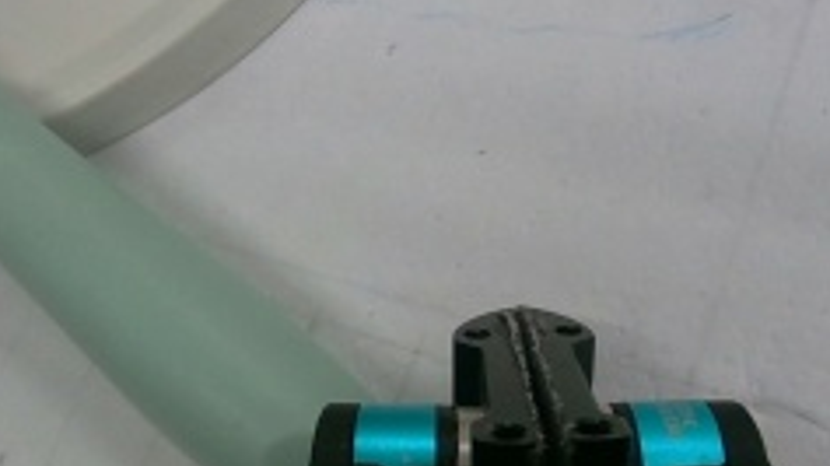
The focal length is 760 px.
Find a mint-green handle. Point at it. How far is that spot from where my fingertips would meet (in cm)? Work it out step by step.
Where the fingertips would meet: pixel (497, 390), depth ≈ 11.2 cm
Mint-green handle: pixel (197, 348), depth ≈ 11.6 cm
Ahead = object depth - fingertip depth = 11.6 - 11.2 = 0.4 cm
Right of the fingertips ≈ -4.5 cm
Down from the fingertips ≈ -0.6 cm
Total distance = sqrt(ahead^2 + right^2 + down^2) = sqrt(0.4^2 + (-4.5)^2 + (-0.6)^2) = 4.6 cm
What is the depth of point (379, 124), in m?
0.134
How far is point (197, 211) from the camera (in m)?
0.141
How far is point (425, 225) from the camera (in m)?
0.126
